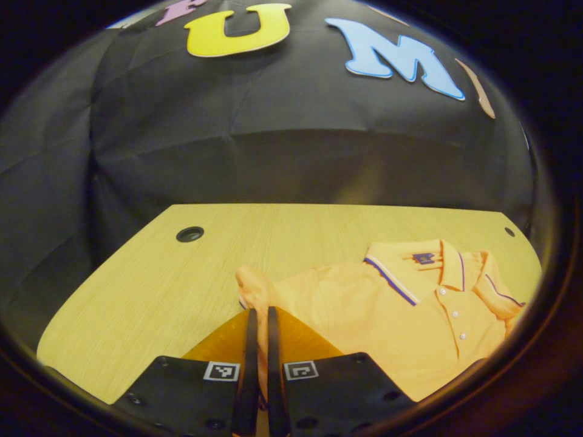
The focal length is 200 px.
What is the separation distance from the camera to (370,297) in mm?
187

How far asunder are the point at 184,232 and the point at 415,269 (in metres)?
0.410

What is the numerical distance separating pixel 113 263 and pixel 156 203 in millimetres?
325

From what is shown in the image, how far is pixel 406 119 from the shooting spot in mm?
342

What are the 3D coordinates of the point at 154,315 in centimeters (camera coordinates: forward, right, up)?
(16.1, -15.8, -13.3)

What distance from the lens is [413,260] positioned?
247 millimetres

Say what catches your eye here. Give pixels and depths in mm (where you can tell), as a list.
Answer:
- desk [164,285]: 211 mm
- sleeve [254,285]
- orange shirt [407,328]: 137 mm

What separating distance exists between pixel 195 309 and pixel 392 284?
0.246 metres

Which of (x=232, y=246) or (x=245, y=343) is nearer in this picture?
(x=245, y=343)

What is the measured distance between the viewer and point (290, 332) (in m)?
0.091

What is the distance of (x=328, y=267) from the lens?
244 millimetres

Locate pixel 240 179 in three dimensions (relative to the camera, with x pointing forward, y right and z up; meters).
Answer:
(0.451, -0.122, 0.109)

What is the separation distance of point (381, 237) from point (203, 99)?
1.722 feet

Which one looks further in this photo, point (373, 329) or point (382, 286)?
point (382, 286)

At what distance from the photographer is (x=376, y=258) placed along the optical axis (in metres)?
0.256

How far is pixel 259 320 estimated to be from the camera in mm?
110

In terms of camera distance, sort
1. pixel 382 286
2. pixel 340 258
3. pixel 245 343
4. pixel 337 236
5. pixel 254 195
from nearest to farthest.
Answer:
pixel 245 343 < pixel 382 286 < pixel 340 258 < pixel 337 236 < pixel 254 195

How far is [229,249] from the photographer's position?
0.299 metres
